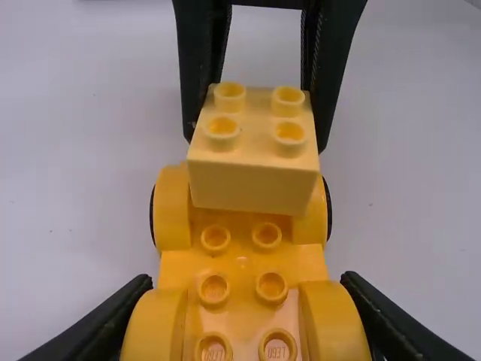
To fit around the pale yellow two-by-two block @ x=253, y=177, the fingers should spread 3.2 centimetres.
